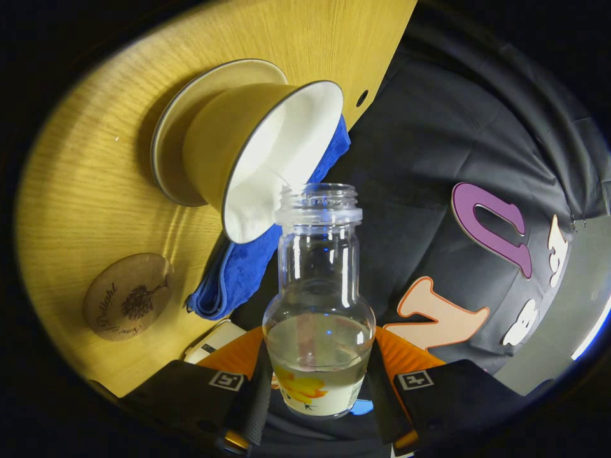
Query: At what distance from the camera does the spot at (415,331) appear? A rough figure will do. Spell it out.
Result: Four hundred twenty millimetres
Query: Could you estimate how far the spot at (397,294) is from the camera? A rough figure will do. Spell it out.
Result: Four hundred forty-nine millimetres
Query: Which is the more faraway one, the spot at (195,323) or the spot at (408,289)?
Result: The spot at (408,289)
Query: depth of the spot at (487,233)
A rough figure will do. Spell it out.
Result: Four hundred millimetres
